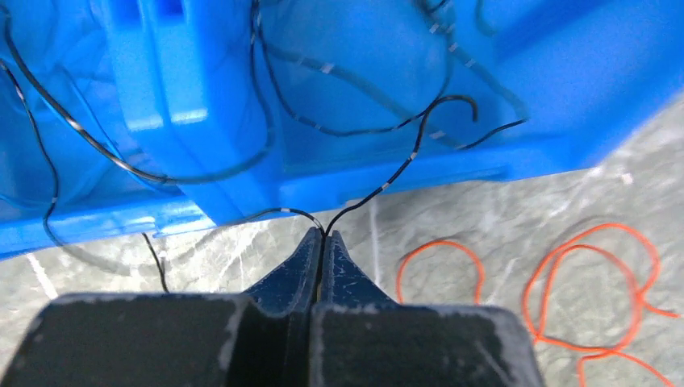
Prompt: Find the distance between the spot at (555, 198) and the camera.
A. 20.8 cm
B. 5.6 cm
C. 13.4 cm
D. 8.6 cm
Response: A

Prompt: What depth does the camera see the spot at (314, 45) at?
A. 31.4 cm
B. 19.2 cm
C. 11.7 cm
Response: B

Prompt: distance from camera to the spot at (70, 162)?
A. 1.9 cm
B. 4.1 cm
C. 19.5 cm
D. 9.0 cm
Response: C

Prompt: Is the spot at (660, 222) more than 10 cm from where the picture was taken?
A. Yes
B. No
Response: A

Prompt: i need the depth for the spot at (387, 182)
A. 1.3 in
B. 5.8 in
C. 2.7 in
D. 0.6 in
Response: B

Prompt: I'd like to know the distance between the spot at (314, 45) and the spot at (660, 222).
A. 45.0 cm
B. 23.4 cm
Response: B

